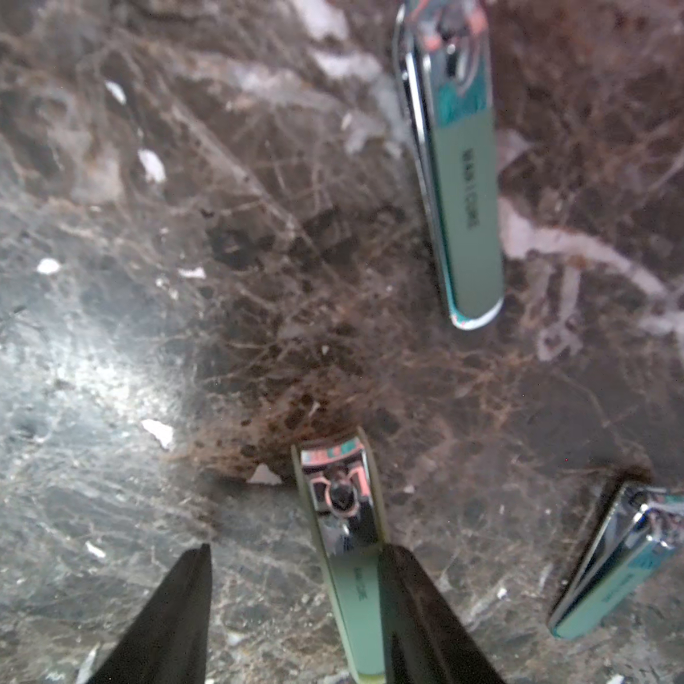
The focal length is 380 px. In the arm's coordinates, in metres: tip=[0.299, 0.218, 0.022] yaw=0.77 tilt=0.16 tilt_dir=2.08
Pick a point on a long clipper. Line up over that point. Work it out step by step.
Long clipper: pixel (335, 464)
Where the gripper would land: (290, 538)
Error right in the image ≈ 0.010 m
Error up in the image ≈ 0.026 m
Image right, in the arm's axes = (cos(yaw), sin(yaw)) = (cos(0.77), sin(0.77)) = (0.718, 0.696)
Image up, in the arm's axes = (-sin(yaw), cos(yaw)) = (-0.696, 0.718)
Move = error right * image right + error up * image up = 0.010 * (0.718, 0.696) + 0.026 * (-0.696, 0.718) = (-0.011, 0.026) m
New position = tip + move = (0.299, 0.218) + (-0.011, 0.026) = (0.288, 0.244) m
Length of the move = sqrt((-0.011)^2 + 0.026^2) = 0.028 m
Lined up to begin with (within 0.02 m)? 0.028 >= 0.02, so no
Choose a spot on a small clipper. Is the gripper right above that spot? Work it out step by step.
Small clipper: pixel (639, 535)
Where the gripper would land: (290, 538)
Error right in the image ≈ 0.088 m
Error up in the image ≈ 0.006 m
Image right, in the arm's axes = (cos(yaw), sin(yaw)) = (cos(0.77), sin(0.77)) = (0.718, 0.696)
Image up, in the arm's axes = (-sin(yaw), cos(yaw)) = (-0.696, 0.718)
Move = error right * image right + error up * image up = 0.088 * (0.718, 0.696) + 0.006 * (-0.696, 0.718) = (0.059, 0.066) m
New position = tip + move = (0.299, 0.218) + (0.059, 0.066) = (0.358, 0.284) m
Length of the move = sqrt(0.059^2 + 0.066^2) = 0.089 m
Lined up (within 0.02 m)? 0.089 >= 0.02, so no
